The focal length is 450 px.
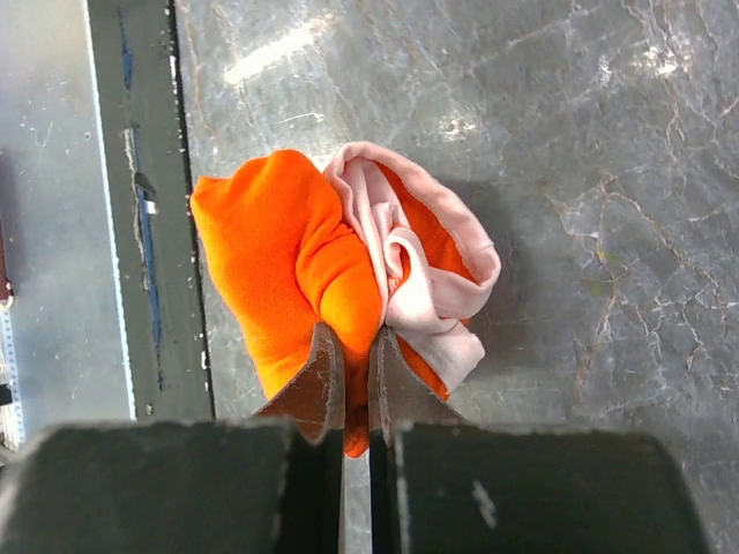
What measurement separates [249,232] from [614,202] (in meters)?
0.121

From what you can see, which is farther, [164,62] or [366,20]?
[164,62]

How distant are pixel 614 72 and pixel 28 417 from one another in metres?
0.733

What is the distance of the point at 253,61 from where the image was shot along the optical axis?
258 mm

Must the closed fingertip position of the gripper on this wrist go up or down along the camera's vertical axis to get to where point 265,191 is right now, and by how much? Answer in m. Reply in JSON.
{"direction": "up", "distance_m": 0.048}

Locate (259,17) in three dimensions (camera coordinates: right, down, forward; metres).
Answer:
(-0.061, -0.147, 0.252)

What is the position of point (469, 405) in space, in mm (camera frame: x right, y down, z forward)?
(43, 54, 192)

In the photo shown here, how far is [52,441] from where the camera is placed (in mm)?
33

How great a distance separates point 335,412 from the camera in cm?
8.2

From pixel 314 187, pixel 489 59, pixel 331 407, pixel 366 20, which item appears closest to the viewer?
pixel 331 407

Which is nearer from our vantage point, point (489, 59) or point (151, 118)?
point (489, 59)

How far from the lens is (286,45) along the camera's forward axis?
0.241 m

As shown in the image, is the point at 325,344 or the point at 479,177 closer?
the point at 325,344

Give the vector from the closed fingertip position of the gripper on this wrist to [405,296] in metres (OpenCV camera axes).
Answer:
(0.013, -0.015, -0.014)

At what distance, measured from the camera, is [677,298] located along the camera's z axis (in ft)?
0.467

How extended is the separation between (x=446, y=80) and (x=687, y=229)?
10.5 centimetres

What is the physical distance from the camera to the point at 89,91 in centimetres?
39.0

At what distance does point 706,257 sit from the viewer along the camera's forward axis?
137 mm

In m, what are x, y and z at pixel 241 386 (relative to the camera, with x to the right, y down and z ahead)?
(-0.082, 0.070, 0.294)

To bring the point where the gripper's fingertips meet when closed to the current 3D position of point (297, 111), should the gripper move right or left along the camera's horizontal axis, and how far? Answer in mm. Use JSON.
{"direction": "left", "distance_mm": 35}

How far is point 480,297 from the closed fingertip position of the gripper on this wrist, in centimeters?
4.3

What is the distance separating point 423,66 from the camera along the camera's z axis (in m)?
0.191

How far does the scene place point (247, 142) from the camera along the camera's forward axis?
10.55 inches

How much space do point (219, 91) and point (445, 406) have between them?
10.39 inches

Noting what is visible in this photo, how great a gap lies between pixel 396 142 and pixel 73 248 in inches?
15.23

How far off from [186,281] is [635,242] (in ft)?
0.919

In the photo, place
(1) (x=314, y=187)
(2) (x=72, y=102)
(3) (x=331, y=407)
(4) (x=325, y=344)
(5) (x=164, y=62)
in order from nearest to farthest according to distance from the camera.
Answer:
(3) (x=331, y=407)
(4) (x=325, y=344)
(1) (x=314, y=187)
(5) (x=164, y=62)
(2) (x=72, y=102)
